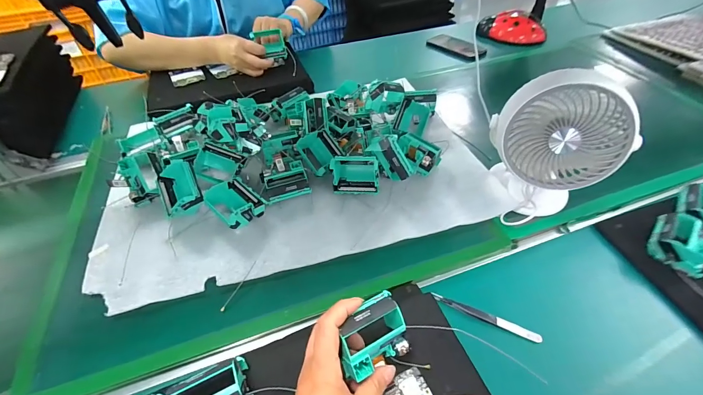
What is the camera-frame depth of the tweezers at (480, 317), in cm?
39.0
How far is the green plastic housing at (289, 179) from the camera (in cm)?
50.0
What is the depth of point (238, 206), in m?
0.459
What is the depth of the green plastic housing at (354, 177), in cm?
49.8
